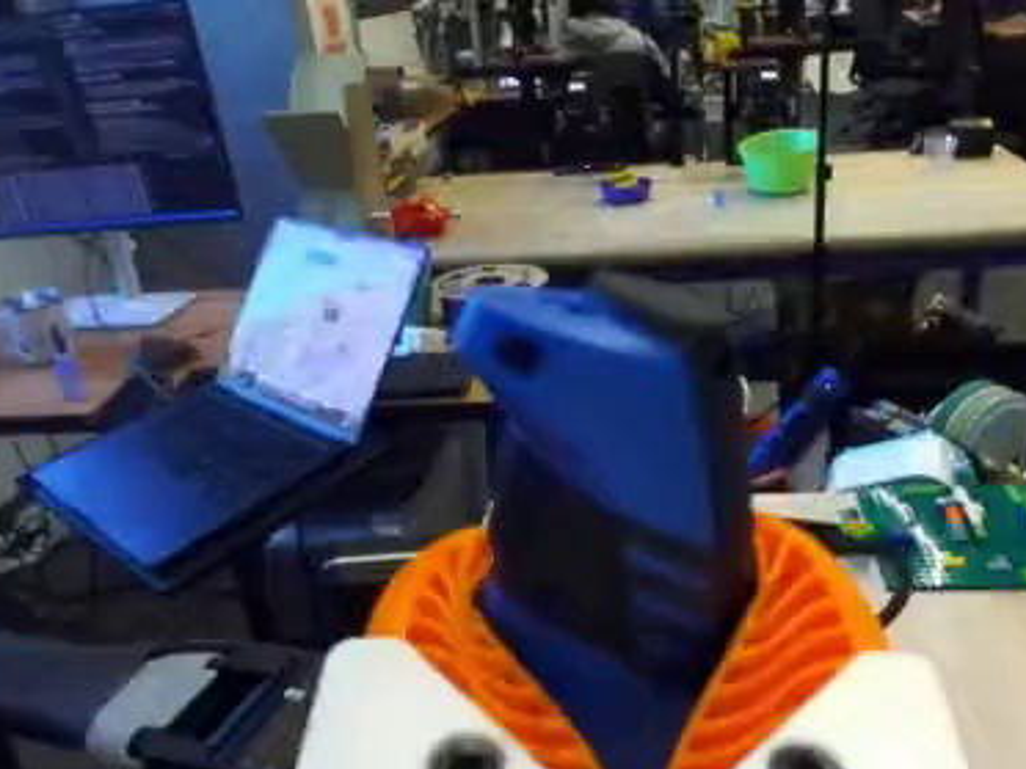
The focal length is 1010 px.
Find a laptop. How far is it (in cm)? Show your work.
Position in the image: (180, 480)
Endpoints: (111, 550), (409, 243)
Apparent size = sqrt((409 - 111)^2 + (550 - 243)^2) = 428 px
Actual size: about 41.9 cm
Distance = focal length * actual size / apparent size = 1010 * 41.9 / 428 = 98.9 cm
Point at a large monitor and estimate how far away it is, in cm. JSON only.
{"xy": [45, 95], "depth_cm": 170.2}
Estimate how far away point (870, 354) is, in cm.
238.7
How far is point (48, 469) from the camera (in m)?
1.069
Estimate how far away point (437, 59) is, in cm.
509.3
